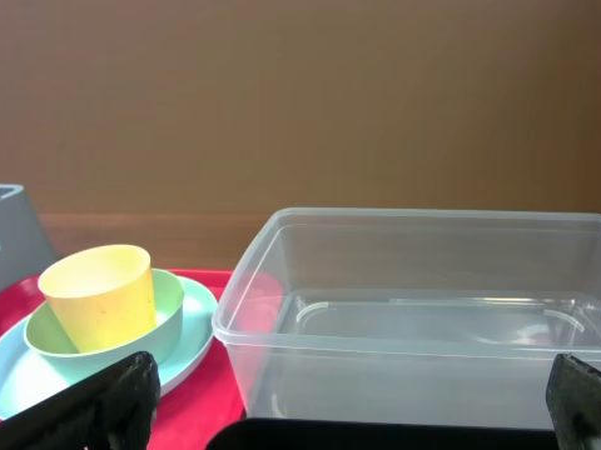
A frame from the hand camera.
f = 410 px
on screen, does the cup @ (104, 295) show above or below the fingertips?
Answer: In the image, the cup @ (104, 295) is above the fingertips.
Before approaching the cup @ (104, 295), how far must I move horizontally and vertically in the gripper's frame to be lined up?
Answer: The sideways and vertical offset from the gripper's axis to the cup @ (104, 295) is 18.1 cm left and 9.7 cm down.
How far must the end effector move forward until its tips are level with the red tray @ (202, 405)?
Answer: 15.0 cm or so.
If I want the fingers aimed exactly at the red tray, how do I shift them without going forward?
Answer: 11.6 cm left and 18.4 cm down.
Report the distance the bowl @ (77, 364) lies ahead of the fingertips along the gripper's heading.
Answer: About 14.8 cm, forward only.
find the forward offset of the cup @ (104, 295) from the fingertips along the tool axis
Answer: 17.0 cm from the fingertips.
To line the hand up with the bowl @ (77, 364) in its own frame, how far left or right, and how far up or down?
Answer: Move the gripper 19.9 cm left and 14.1 cm down.
